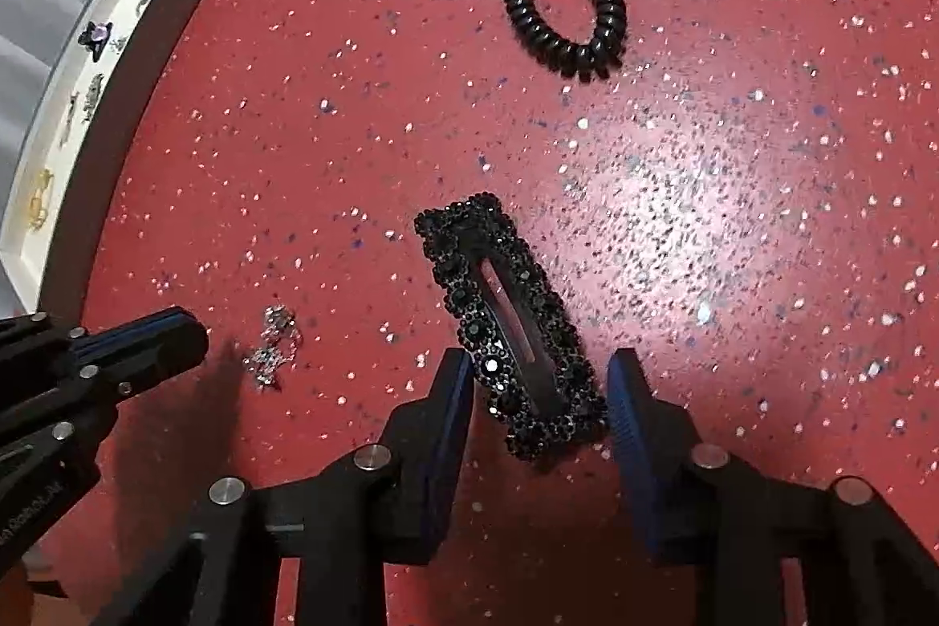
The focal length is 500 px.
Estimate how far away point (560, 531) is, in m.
0.128
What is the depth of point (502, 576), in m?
0.128
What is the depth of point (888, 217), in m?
0.125
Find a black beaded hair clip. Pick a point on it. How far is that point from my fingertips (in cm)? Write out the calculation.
Where the fingertips would meet: at (539, 376), depth: about 12.9 cm
Black beaded hair clip: at (533, 367), depth: about 13.4 cm
Forward = object depth - fingertip depth = 13.4 - 12.9 = 0.5 cm
Right of the fingertips: about -0.2 cm
Down from the fingertips: about -0.1 cm
Straight-line distance = sqrt(forward^2 + right^2 + down^2) = sqrt(0.5^2 + (-0.2)^2 + (-0.1)^2) = 0.5 cm
